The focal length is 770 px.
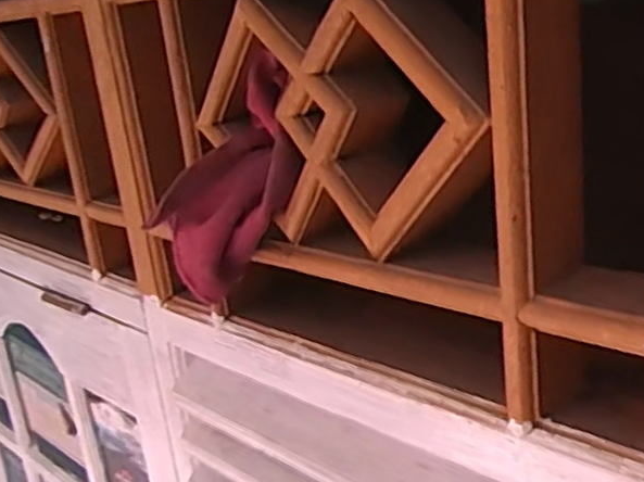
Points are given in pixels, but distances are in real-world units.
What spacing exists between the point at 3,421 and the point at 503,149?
1.042 metres

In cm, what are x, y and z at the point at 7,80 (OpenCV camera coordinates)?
(-33.9, -17.2, 82.7)

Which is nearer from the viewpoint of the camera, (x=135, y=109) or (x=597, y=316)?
(x=597, y=316)

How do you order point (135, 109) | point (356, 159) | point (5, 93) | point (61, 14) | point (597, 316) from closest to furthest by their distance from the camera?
point (597, 316) < point (356, 159) < point (135, 109) < point (61, 14) < point (5, 93)

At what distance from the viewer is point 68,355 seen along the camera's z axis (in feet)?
2.763

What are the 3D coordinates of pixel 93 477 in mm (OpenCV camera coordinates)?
(-270, 279, 917)

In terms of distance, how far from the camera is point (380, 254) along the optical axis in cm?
43.5

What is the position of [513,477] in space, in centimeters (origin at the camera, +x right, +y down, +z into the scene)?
(10.0, 12.4, 40.5)

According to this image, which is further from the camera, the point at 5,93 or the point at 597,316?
the point at 5,93

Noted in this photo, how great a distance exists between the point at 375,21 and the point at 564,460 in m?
0.240

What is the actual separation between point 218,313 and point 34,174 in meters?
0.338

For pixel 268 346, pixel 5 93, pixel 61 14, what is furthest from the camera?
pixel 5 93

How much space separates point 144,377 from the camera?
71.5 centimetres

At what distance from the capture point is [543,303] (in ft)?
1.197

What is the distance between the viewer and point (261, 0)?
0.465 m

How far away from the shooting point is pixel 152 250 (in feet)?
2.048

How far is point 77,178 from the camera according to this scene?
0.737 m

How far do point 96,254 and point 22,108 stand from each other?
0.801 feet

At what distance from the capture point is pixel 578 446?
380 millimetres

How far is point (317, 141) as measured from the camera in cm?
44.1

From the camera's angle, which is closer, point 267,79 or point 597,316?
point 597,316

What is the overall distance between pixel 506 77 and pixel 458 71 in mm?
37

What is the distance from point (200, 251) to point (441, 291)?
6.25 inches
